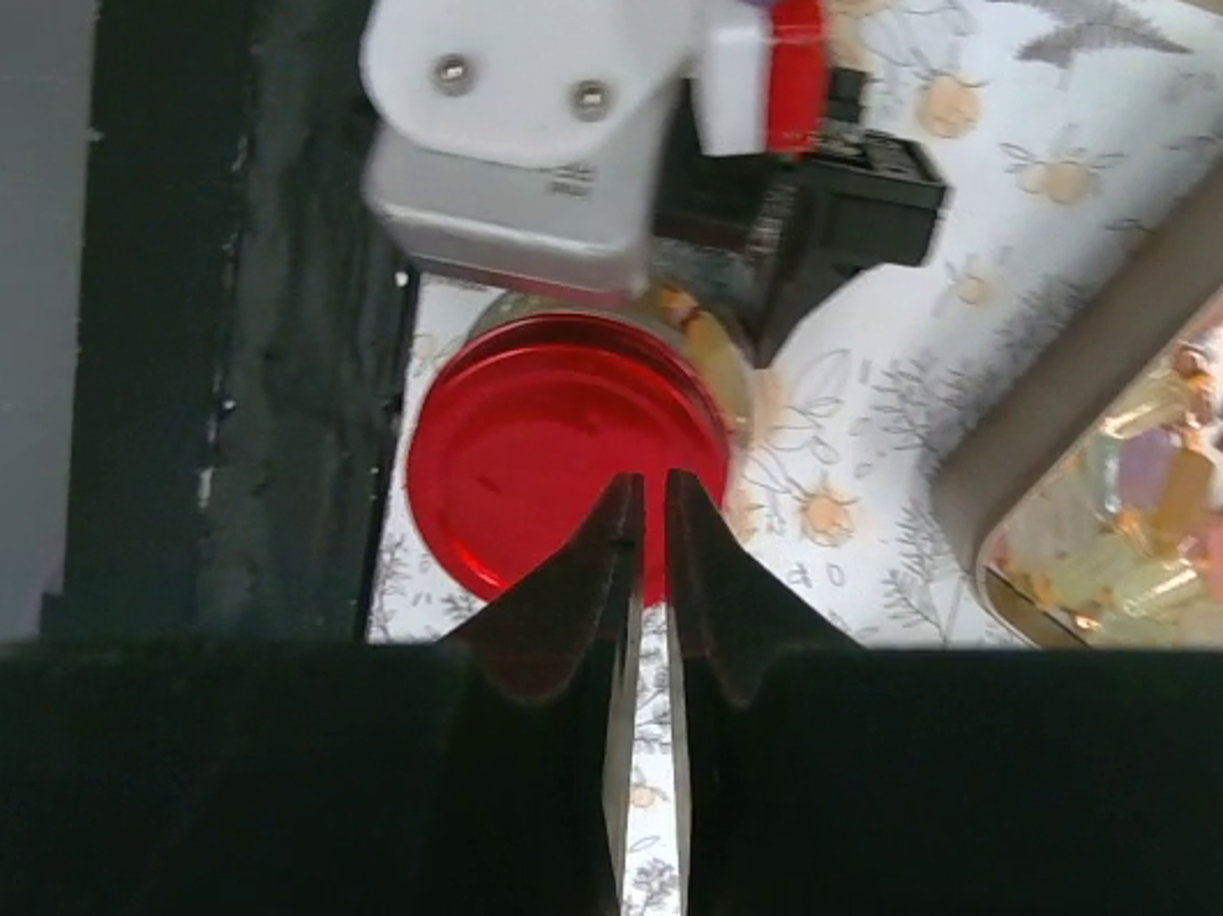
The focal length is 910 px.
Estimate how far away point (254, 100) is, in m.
0.300
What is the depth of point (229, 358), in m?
0.324
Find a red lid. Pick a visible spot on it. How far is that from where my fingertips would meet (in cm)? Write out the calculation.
Where the fingertips would meet: at (654, 493), depth ≈ 14.9 cm
Red lid: at (557, 402), depth ≈ 16.7 cm
Ahead = object depth − fingertip depth = 16.7 − 14.9 = 1.8 cm
Right of the fingertips ≈ -1.8 cm
Down from the fingertips ≈ -1.4 cm
Total distance = √(ahead² + right² + down²) = √(1.8² + (-1.8)² + (-1.4)²) = 2.9 cm
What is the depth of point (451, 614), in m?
0.338
